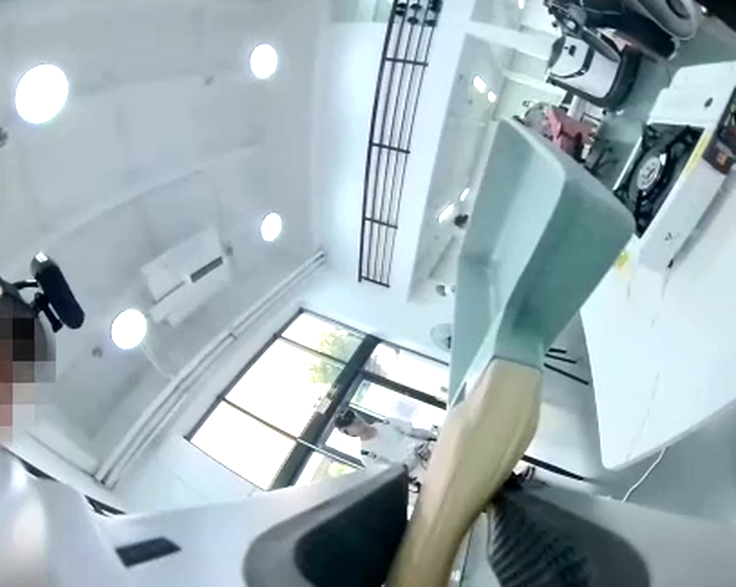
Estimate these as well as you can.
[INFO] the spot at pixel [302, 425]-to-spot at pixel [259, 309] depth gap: 1.16 meters
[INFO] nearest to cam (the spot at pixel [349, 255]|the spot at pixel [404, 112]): the spot at pixel [404, 112]
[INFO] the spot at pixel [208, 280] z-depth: 4.70 meters
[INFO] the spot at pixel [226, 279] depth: 5.03 meters
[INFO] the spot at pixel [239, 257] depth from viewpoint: 5.13 meters
